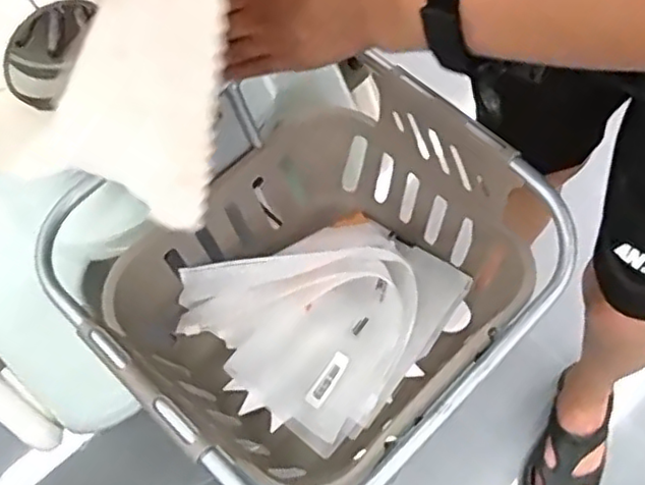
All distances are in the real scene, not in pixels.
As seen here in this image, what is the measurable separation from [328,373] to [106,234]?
0.222 m

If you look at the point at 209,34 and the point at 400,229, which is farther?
the point at 400,229

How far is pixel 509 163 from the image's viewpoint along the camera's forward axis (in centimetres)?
47.9

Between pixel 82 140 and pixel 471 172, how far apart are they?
0.285 metres

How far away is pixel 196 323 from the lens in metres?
0.551

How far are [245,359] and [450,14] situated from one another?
33.0cm

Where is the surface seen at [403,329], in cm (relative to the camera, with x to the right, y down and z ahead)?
(6.7, 7.2, 55.6)

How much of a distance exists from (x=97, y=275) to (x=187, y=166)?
29.2 cm

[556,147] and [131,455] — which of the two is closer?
[556,147]

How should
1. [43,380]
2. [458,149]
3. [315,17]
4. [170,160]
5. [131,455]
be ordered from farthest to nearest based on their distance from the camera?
[131,455] → [43,380] → [458,149] → [315,17] → [170,160]

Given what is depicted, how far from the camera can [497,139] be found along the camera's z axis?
48.5 centimetres

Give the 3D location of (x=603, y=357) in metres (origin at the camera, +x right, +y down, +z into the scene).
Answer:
(0.332, 0.135, 0.792)

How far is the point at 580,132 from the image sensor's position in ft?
2.186

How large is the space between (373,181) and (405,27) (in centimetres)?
23.8

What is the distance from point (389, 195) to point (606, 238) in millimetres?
190

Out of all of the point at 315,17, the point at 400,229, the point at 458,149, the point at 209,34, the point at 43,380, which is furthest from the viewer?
the point at 43,380

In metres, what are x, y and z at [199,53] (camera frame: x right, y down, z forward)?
(-0.062, -0.095, 0.339)

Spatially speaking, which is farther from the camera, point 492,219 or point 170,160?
point 492,219

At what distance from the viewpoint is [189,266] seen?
576 mm

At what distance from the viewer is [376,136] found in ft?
1.916

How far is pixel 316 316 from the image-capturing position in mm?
580

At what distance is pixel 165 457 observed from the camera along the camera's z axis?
0.991 metres

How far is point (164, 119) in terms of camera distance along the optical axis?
1.217 feet
